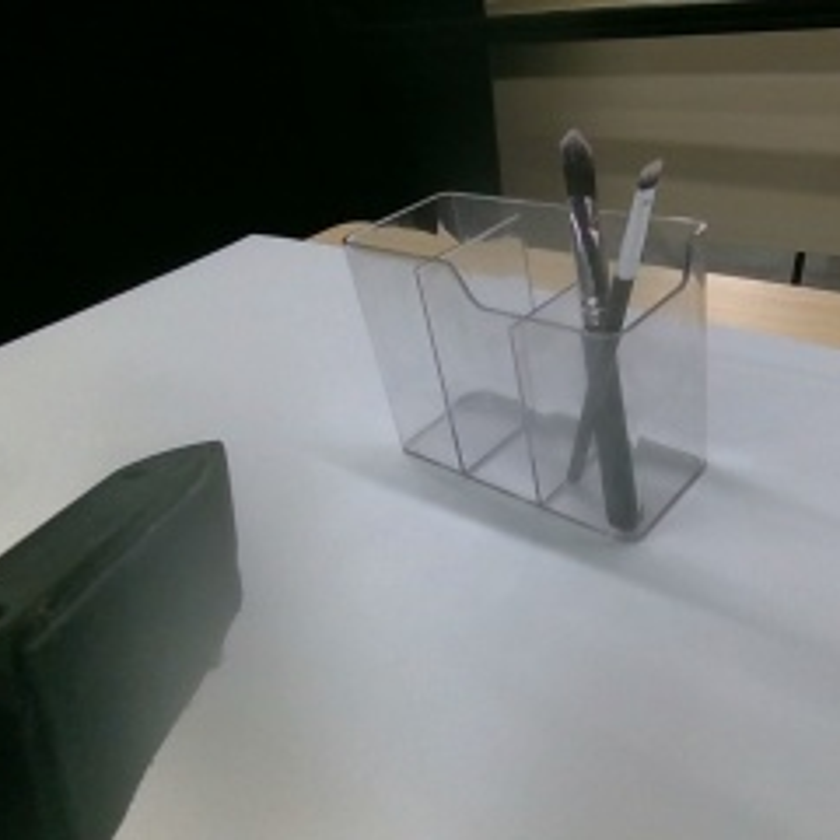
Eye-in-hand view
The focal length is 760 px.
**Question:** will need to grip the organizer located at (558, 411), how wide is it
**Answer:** 131 mm.

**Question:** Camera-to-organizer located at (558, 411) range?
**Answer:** 257 mm.

